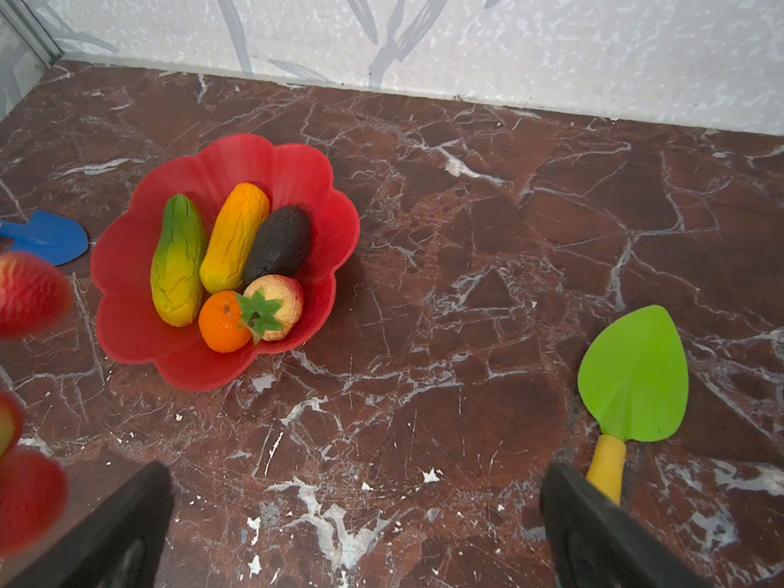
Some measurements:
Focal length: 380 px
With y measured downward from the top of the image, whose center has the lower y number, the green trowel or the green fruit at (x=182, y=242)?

the green fruit

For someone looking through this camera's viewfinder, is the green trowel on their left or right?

right

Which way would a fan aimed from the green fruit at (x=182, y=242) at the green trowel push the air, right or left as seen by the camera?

right

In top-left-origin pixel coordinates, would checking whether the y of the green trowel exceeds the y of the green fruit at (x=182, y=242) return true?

yes

